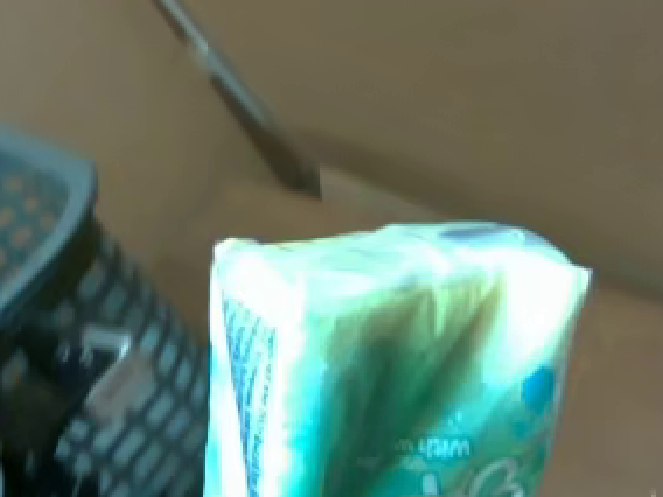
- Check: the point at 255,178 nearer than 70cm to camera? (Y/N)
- N.
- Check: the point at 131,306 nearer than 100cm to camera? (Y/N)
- Y.
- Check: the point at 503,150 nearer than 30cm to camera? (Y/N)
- N.
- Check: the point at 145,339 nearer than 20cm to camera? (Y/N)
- N.
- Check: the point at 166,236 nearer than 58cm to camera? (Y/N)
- N.
